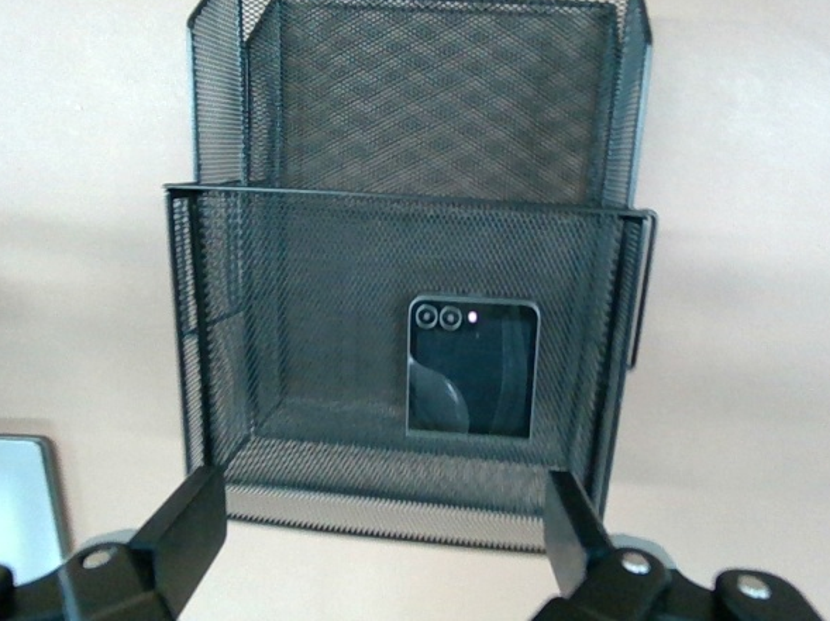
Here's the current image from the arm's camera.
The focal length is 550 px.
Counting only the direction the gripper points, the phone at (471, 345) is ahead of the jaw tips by 14cm.
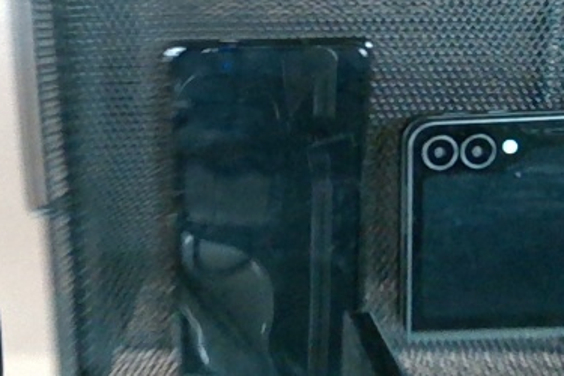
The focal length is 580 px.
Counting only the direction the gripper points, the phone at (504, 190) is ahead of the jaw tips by 4cm.
